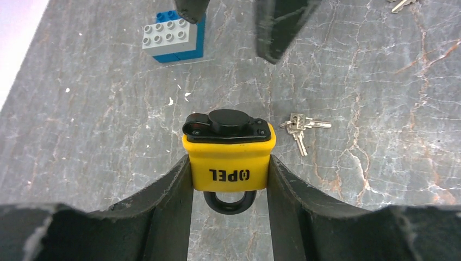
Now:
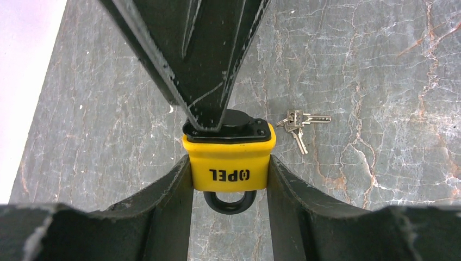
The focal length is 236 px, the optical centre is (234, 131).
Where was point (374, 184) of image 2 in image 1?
[366, 187]
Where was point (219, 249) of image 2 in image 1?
[211, 244]
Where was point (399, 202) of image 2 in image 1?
[387, 205]
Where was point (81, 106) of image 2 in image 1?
[68, 89]
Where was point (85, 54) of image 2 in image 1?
[76, 35]
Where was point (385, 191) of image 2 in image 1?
[375, 194]
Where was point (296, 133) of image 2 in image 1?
[297, 135]
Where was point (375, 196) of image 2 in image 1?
[366, 198]
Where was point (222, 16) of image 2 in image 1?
moved
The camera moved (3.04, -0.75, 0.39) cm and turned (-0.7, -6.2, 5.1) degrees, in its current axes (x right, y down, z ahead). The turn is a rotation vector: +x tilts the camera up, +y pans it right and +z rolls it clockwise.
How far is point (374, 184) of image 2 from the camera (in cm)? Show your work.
In image 1: (366, 187)
Lens distortion: small
With the camera's turn undone = (366, 187) rotated by (0.7, 6.2, -5.1) degrees = (406, 174)
Shift in x = 406 − 374 = 32 px
Pixels from centre = 406 − 234 = 172 px
Depth = (focal length × move right − pixels from centre × move ahead) / shift = (236 × 3.04 − 172 × 0.39) / 32 = (717.44 − 67.08) / 32 = 650.36 / 32 = 20.3 cm
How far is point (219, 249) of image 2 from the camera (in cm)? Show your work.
In image 1: (211, 244)
Lens distortion: small
With the camera's turn undone = (211, 244) rotated by (0.7, 6.2, -5.1) degrees = (247, 241)
Shift in x = 247 − 219 = 28 px
Pixels from centre = 247 − 234 = 13 px
Depth = (focal length × move right − pixels from centre × move ahead) / shift = (236 × 3.04 − 13 × 0.39) / 28 = (717.44 − 5.07) / 28 = 712.37 / 28 = 25.4 cm
